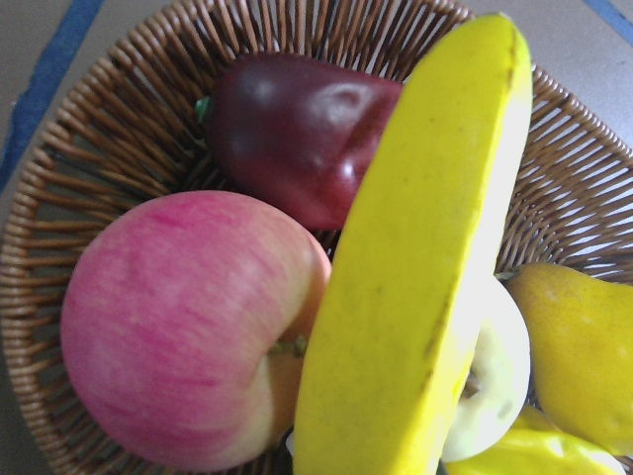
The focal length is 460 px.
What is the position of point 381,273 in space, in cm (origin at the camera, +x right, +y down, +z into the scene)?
(1.3, 0.7, 9.0)

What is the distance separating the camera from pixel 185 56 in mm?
149

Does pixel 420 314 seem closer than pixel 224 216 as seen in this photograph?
Yes

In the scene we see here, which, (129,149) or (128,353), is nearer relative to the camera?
(128,353)

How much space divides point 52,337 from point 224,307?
0.074 meters

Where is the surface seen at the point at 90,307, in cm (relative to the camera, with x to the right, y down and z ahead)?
(-5.5, 1.7, 11.2)

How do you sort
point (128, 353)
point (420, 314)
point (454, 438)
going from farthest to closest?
1. point (454, 438)
2. point (128, 353)
3. point (420, 314)

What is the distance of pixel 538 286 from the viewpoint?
0.698 feet

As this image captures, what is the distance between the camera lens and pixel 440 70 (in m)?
0.096

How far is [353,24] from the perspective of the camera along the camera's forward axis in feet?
0.549

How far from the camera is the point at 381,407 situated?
8.6 centimetres

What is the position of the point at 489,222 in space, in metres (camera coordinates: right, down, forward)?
(0.032, -0.003, 0.085)

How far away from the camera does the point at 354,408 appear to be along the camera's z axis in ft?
0.295

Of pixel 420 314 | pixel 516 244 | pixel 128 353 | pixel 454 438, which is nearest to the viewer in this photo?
pixel 420 314

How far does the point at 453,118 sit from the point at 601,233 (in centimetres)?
18.8

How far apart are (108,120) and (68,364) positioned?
2.93 inches

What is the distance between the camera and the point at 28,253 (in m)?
0.138

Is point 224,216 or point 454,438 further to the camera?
point 454,438

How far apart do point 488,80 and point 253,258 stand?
6.8 cm

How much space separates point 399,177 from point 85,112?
0.101m

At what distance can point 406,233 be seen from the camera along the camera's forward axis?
8.9 centimetres

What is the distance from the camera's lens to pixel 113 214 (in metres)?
0.161

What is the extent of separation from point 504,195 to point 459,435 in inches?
3.90
